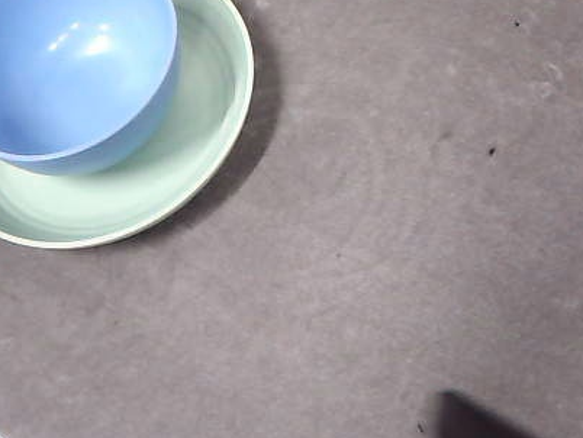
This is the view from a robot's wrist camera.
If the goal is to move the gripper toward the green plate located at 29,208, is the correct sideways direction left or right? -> left
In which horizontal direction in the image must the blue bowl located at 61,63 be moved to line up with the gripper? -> right
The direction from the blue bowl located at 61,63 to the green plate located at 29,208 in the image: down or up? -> down
